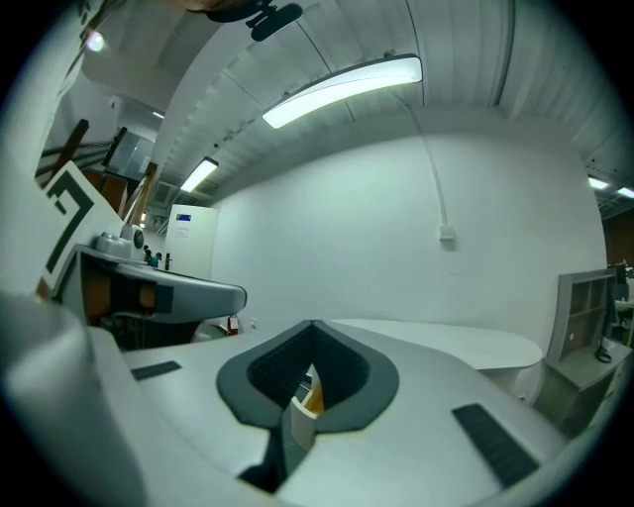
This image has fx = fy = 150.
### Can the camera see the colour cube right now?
nope

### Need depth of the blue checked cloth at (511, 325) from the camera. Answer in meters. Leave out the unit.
not in view

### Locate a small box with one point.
(449, 237)

